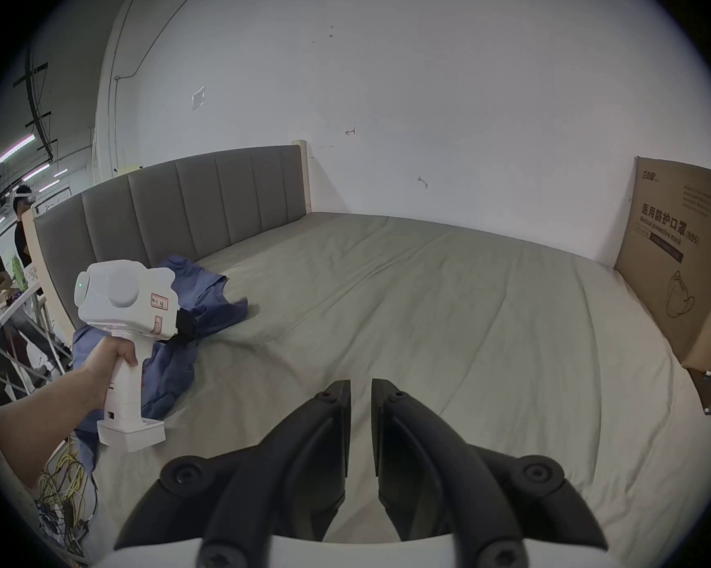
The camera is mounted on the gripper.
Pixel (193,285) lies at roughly 0.510 m from the camera.
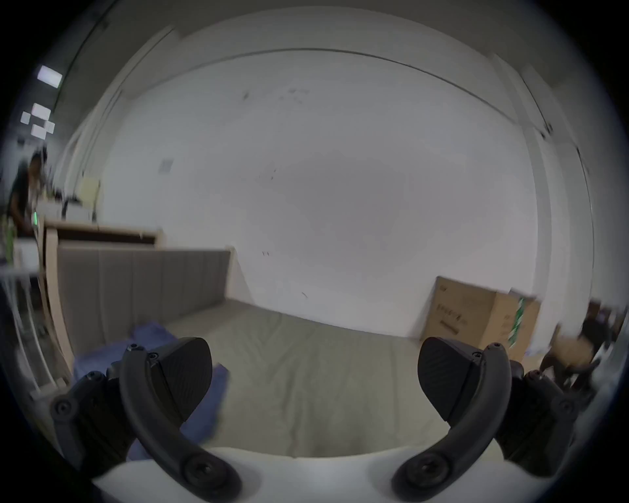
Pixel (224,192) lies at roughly 1.388 m from the camera.
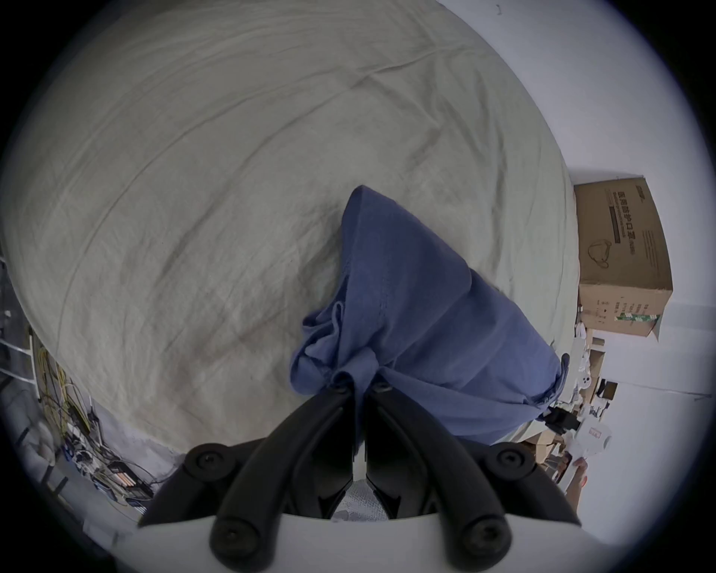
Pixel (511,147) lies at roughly 0.214 m from the camera.
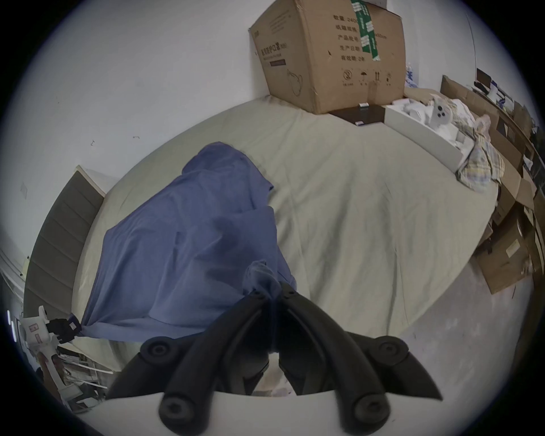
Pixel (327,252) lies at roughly 0.211 m from the camera.
